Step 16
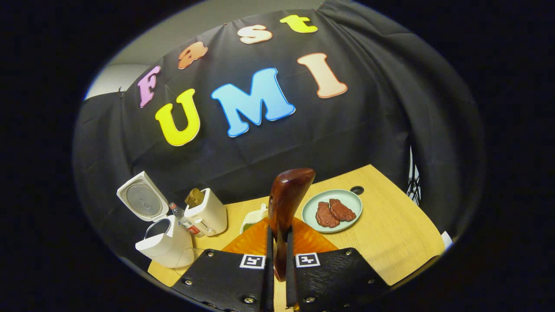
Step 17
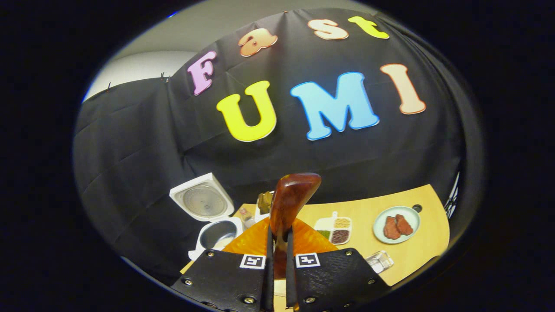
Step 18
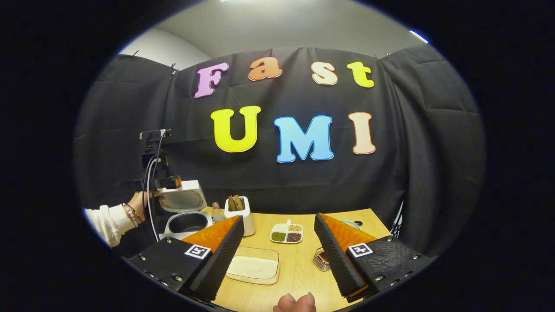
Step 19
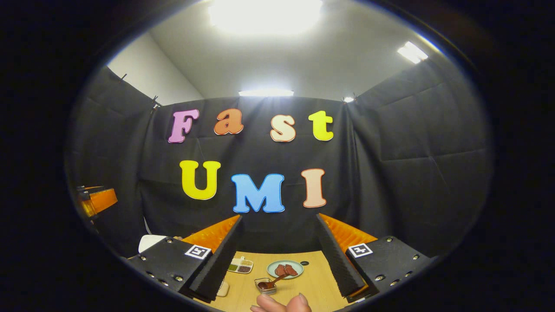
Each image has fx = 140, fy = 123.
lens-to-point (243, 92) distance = 101.5 inches.
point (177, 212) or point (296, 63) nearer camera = Point (177, 212).
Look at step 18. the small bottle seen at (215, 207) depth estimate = 23.8 inches.
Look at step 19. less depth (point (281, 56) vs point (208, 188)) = Point (208, 188).
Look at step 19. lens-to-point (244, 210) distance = 31.9 inches.
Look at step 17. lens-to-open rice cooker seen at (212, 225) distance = 20.3 inches.
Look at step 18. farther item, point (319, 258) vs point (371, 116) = Point (371, 116).
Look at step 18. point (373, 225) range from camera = 21.8 inches.
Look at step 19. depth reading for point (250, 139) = 35.8 inches.
